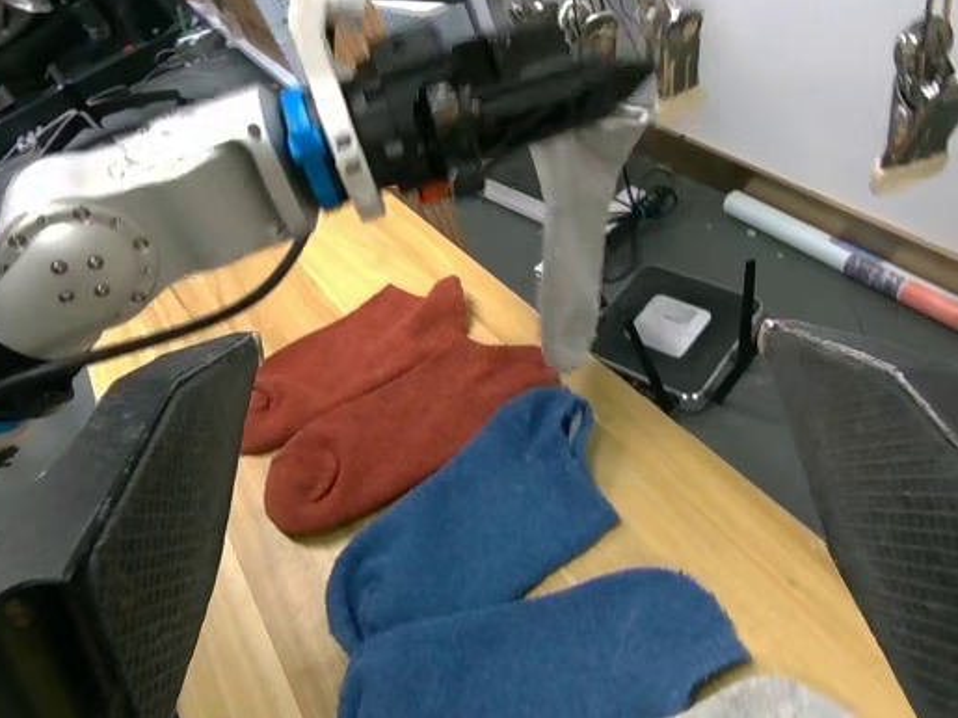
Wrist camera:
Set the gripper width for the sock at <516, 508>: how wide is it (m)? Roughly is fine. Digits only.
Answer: 0.08
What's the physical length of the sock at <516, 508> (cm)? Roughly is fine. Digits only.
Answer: 15
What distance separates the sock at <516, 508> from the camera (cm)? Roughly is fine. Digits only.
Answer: 38
